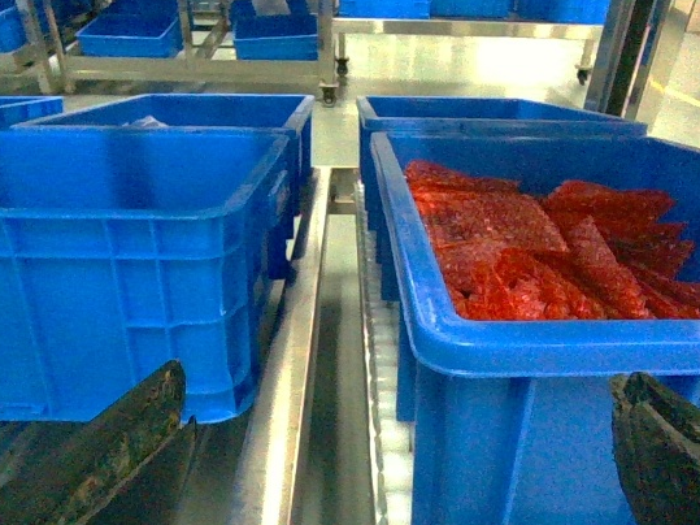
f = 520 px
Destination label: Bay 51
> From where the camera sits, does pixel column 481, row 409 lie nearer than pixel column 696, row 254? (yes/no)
Yes
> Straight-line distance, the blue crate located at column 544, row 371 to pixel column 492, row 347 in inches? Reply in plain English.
The distance of the blue crate located at column 544, row 371 from pixel column 492, row 347 is about 0.8in.
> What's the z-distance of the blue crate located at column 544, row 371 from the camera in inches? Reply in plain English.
The picture puts the blue crate located at column 544, row 371 at a depth of 7.4in.
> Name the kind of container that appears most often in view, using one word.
Crates
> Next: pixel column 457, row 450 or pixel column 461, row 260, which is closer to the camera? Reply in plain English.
Looking at pixel column 457, row 450 and pixel column 461, row 260, what sits nearer the lens is pixel column 457, row 450.
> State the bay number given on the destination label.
Bay 51
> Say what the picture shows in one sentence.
Several blue plastic crates sit on metal rails, and one on the right holds crinkly red mesh-like material.
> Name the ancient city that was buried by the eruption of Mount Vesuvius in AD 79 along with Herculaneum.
The city was Pompeii.
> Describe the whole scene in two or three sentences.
Blue plastic bins stand in two rows on either side of metal rails, with more blue bins on a metal frame in the background. The near bin on the right holds a pile of shiny red material that looks like mesh or netting. Dark gripper fingers reach in from the lower left and lower right.
